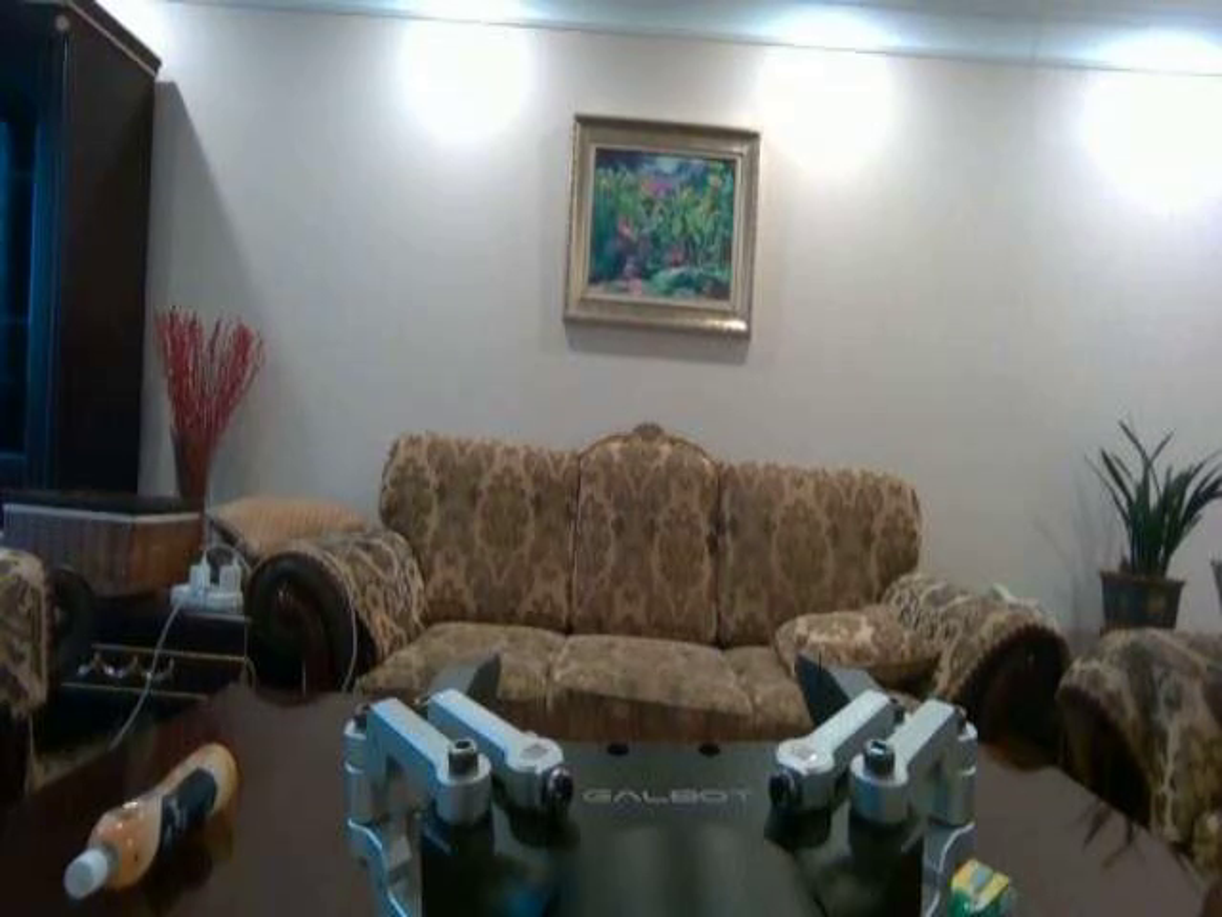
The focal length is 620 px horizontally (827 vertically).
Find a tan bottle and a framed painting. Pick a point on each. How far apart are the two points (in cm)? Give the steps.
Tan bottle: pixel (146, 826), depth ≈ 68.4 cm
Framed painting: pixel (663, 191), depth ≈ 263.4 cm
Offset across the image ≈ 137.5 cm
Depth offset = 263.4 - 68.4 = 195.0 cm
Straight-line distance = √(offset across the image² + depth offset²) = √(137.5² + 195.0²) = 238.6 cm
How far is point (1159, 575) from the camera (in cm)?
234.2
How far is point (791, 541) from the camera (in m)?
2.281
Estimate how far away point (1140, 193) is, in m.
2.621
